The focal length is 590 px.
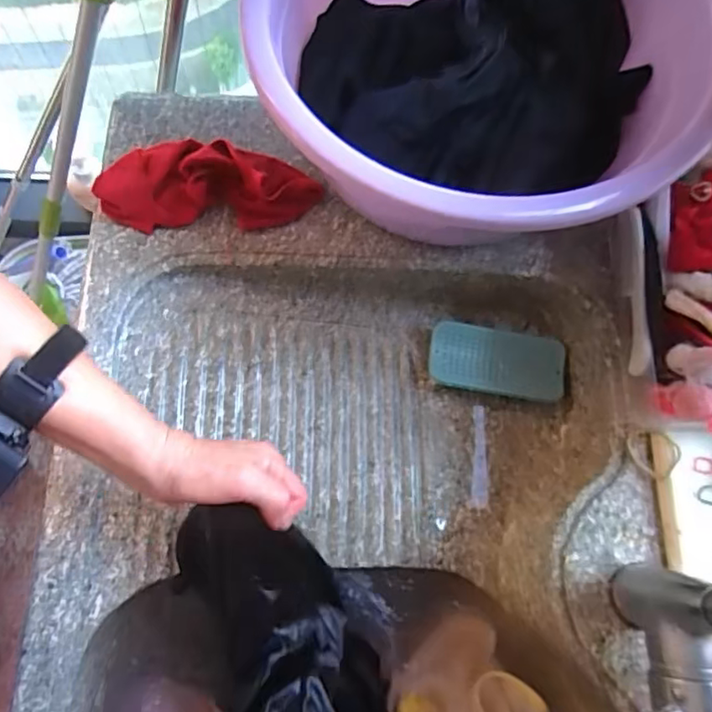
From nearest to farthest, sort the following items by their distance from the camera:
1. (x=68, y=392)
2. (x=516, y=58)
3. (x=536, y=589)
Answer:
(x=68, y=392), (x=516, y=58), (x=536, y=589)

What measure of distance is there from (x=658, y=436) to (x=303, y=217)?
0.380m

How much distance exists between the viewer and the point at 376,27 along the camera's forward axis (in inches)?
22.49

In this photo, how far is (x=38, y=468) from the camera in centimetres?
75.9

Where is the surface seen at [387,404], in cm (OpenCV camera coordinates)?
(3.0, 5.0, 61.5)

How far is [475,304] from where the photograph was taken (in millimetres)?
652

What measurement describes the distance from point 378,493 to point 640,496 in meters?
0.228

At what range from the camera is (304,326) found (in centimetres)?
60.6

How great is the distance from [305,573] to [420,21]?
1.666ft

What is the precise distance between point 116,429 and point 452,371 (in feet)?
1.153

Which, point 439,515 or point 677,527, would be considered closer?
point 677,527

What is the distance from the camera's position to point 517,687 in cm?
58.6

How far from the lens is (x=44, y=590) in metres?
0.463

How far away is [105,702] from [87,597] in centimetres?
14.4

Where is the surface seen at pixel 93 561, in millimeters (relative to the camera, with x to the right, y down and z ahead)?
(-225, 175, 485)

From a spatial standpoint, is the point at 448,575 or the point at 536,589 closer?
the point at 536,589

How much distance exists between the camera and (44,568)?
18.37 inches

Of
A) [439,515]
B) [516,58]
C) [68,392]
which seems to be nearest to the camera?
[68,392]

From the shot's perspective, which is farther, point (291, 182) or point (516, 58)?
point (291, 182)

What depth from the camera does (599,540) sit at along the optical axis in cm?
51.7

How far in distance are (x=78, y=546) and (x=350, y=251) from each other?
1.189ft

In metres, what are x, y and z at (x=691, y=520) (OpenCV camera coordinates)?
(0.274, 0.135, 0.514)

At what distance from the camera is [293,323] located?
601 millimetres
